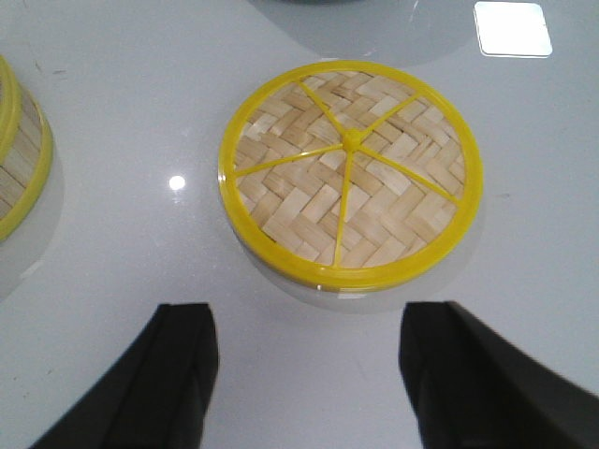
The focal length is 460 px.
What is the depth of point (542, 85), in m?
0.451
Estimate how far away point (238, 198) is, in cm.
36.7
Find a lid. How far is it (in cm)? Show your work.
Pixel: (350, 168)
Edges: (219, 175), (481, 175)
Size in the image = 481 - 219 = 262 px
True size ≈ 21.6 cm
Distance = focal length * true size / size in the image = 460 * 21.6 / 262 = 37.9 cm
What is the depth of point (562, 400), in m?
0.072
